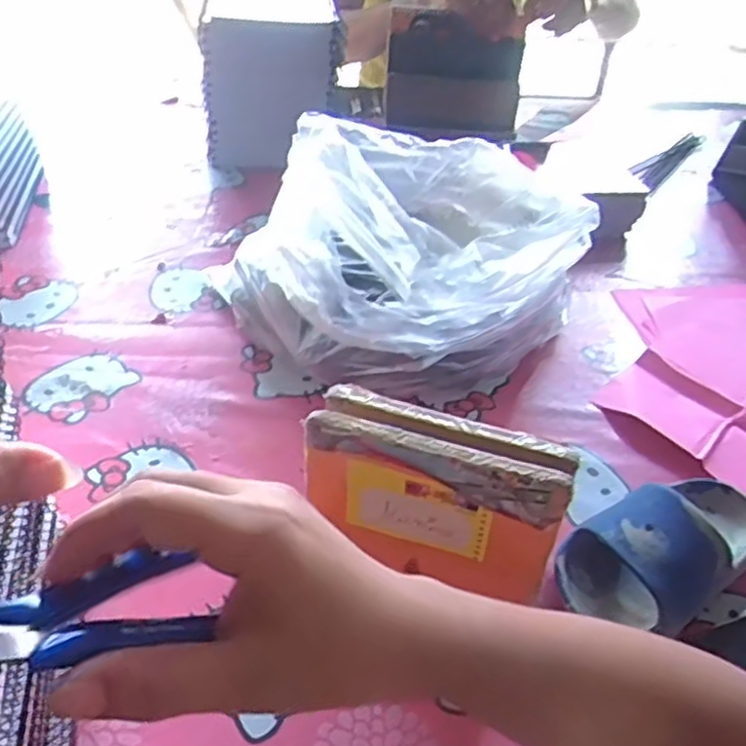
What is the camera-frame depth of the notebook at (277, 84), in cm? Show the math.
Edges: (269, 0), (269, 169)
Physical span parallel to the image plane ~ 21.0 cm
Span in pixels = 169 - 0 = 169 px
Focal length ~ 710 px
Distance = focal length * physical span / span in pixels = 710 * 21.0 / 169 = 88.2 cm
